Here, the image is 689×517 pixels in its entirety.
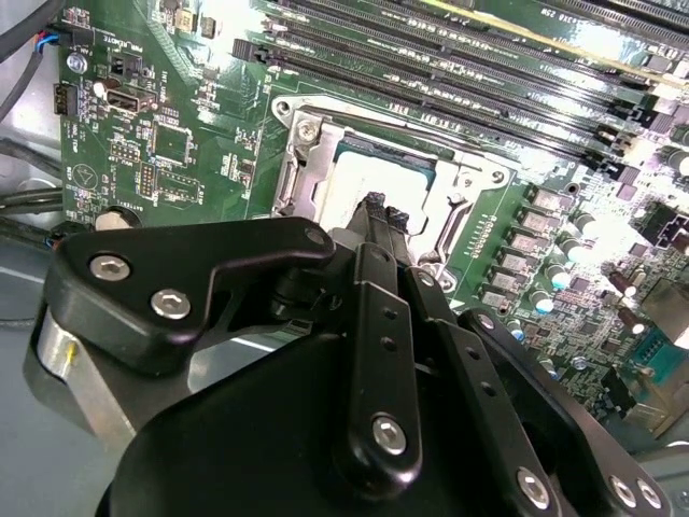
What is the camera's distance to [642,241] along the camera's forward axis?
0.613ft

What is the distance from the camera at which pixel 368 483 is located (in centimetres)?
5.8

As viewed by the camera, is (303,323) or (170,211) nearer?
(303,323)

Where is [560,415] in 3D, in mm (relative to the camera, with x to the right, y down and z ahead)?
(47, 35, 92)

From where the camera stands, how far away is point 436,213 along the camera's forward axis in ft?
0.604

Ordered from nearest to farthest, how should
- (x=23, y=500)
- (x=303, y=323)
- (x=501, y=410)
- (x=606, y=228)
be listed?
1. (x=501, y=410)
2. (x=303, y=323)
3. (x=23, y=500)
4. (x=606, y=228)

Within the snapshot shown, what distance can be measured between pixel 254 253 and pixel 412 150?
0.340 feet

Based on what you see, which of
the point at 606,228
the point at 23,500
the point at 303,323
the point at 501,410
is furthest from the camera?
the point at 606,228

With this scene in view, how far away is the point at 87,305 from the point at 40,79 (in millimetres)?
184

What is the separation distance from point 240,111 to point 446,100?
84 mm

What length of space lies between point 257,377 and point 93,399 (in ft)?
0.087

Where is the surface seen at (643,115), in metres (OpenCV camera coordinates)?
(0.108, -0.051, 0.152)

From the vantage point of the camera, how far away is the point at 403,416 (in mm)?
67

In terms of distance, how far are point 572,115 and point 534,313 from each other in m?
0.094

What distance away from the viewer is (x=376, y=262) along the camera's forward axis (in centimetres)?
11.7

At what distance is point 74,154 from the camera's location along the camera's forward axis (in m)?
0.195

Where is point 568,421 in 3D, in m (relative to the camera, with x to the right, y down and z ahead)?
(0.048, 0.035, 0.090)

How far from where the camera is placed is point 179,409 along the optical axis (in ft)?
0.199

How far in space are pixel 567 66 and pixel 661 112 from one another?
0.118 ft

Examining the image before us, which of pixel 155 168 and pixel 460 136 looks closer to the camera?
pixel 460 136

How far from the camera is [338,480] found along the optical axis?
60mm

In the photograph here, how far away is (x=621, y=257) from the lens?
19.1 centimetres

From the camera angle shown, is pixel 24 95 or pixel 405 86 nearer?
pixel 405 86
